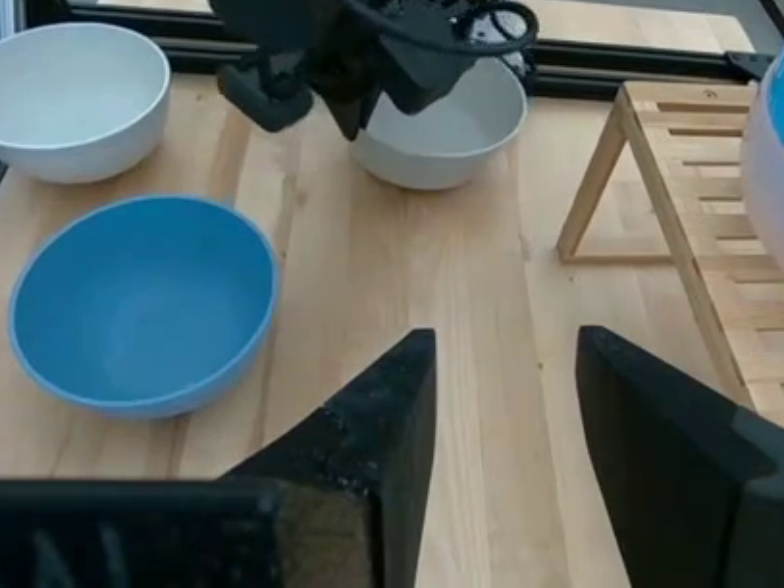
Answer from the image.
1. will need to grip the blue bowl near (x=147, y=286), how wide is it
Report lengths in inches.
About 5.8 inches.
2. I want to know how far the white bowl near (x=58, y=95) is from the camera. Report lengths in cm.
It's roughly 51.3 centimeters from the lens.
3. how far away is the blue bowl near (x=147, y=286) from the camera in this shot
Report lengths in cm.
Depth: 42.6 centimeters.
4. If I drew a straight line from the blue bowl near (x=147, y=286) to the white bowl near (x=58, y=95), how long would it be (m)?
They're about 0.211 meters apart.
